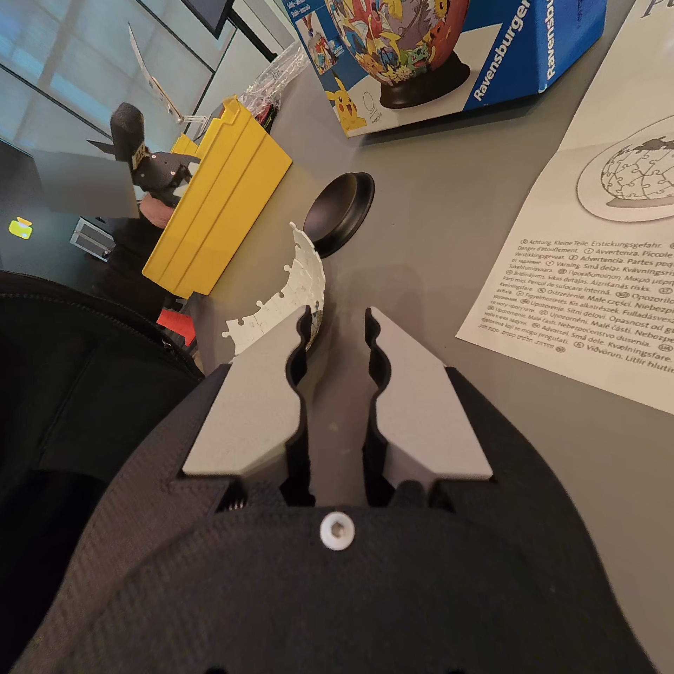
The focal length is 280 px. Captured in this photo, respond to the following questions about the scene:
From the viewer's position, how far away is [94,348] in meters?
0.268

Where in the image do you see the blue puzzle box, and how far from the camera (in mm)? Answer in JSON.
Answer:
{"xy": [456, 55], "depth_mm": 158}

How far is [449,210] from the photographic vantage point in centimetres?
17.7

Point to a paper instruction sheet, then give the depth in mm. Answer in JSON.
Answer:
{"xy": [583, 255], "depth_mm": 116}

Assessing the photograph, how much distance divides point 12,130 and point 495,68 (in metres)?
5.409

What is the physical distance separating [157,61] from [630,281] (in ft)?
17.719

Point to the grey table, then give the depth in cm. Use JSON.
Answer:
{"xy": [419, 226], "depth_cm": 19.1}

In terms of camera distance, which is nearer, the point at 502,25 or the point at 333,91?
the point at 502,25

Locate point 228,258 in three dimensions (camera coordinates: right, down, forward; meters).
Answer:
(-0.182, -0.132, 0.474)

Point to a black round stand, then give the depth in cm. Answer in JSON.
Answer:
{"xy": [339, 211], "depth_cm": 25.0}

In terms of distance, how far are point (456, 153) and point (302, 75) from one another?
2.030 ft

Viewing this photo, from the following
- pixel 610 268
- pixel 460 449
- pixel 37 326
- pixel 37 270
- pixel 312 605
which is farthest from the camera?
pixel 37 270

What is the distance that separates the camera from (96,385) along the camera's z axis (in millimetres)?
255

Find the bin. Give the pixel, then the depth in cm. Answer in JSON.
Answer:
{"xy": [219, 204], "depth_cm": 41.9}

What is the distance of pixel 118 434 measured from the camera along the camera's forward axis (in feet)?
0.818

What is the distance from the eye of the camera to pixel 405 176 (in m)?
0.222

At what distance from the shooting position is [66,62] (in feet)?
10.580

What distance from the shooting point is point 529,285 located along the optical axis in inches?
5.04

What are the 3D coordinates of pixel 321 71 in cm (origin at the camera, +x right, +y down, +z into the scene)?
(-1.4, -23.1, 24.6)

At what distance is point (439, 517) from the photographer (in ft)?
0.169

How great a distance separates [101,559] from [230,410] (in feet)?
0.117

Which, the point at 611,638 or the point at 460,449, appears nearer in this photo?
the point at 611,638
